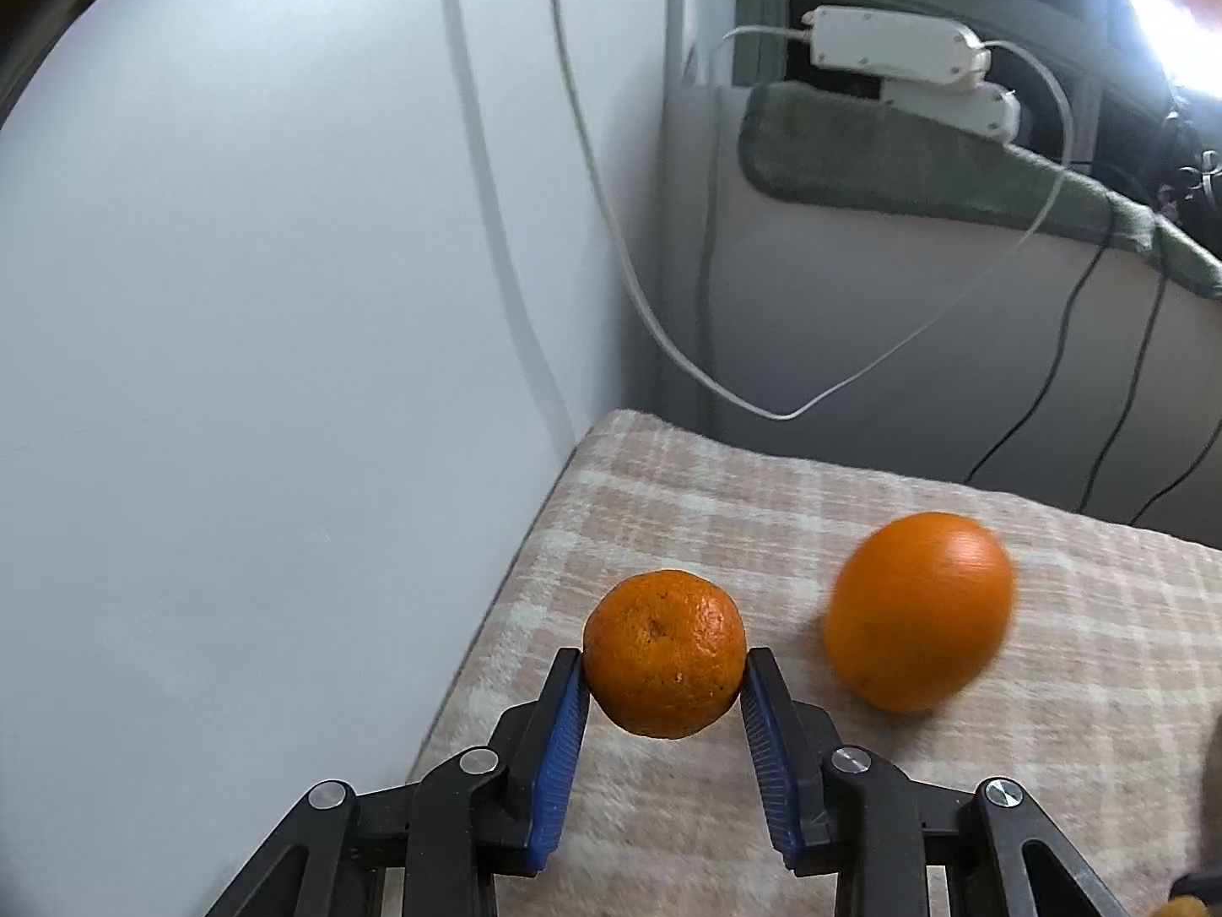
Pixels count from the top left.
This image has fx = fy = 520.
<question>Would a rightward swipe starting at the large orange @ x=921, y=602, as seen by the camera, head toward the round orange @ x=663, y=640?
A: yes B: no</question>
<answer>B</answer>
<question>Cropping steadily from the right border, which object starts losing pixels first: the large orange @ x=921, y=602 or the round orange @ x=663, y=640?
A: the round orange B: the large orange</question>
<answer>B</answer>
